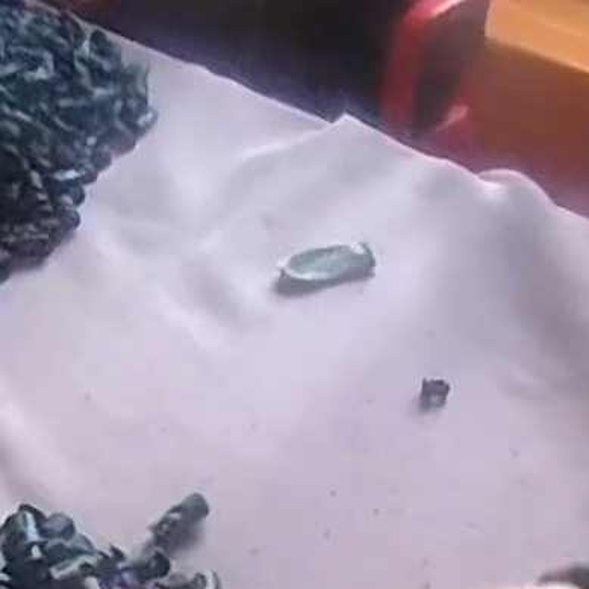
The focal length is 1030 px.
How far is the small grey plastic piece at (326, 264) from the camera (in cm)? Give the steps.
Edge pixels: (278, 268), (374, 258)
Real size ≈ 5.8 cm
Size in the image = √((374 - 278)² + (268 - 258)²) = 97 px
Distance = focal length × real size / size in the image = 1030 × 5.8 / 97 = 61.6 cm
